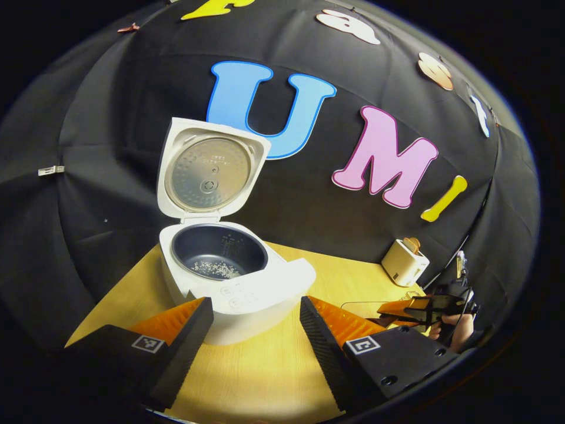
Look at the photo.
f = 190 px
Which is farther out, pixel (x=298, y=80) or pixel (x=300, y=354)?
pixel (x=298, y=80)

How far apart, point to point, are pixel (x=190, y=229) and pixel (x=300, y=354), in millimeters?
413

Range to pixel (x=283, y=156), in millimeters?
502

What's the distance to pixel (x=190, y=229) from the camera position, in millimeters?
394

